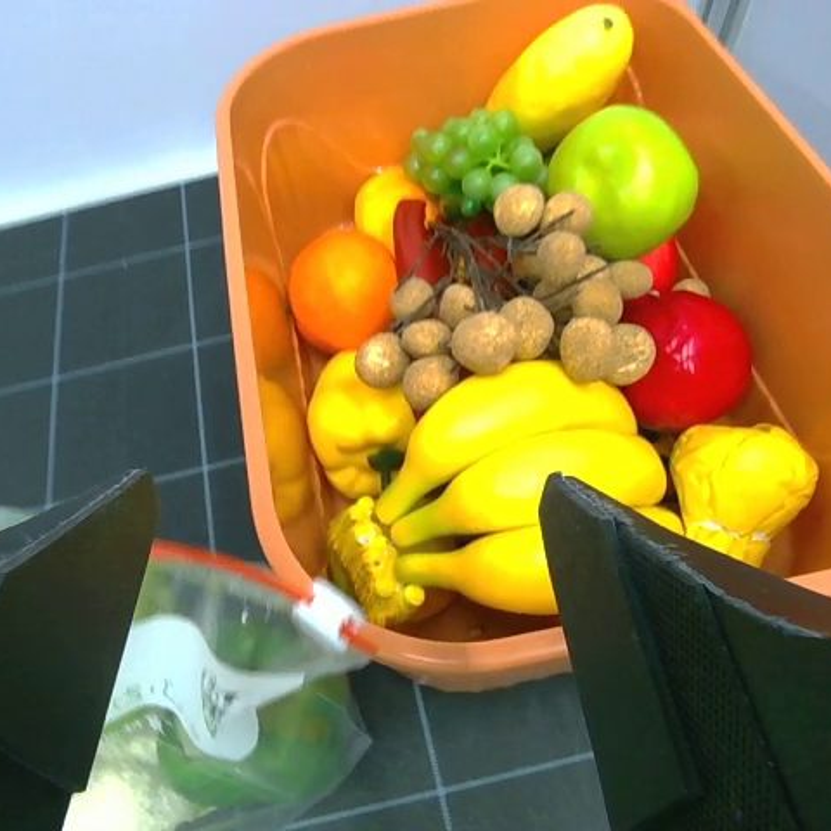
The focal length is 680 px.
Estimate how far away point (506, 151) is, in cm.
40.2
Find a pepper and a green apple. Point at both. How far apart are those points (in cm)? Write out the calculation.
Pepper: pixel (360, 425), depth ≈ 34.9 cm
Green apple: pixel (625, 160), depth ≈ 31.8 cm
Offset in the image plane ≈ 17.7 cm
Depth offset = 34.9 - 31.8 = 3.1 cm
Total distance = √(offset in the image plane² + depth offset²) = √(17.7² + 3.1²) = 18.0 cm
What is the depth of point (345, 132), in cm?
45.3
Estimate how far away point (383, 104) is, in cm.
44.5
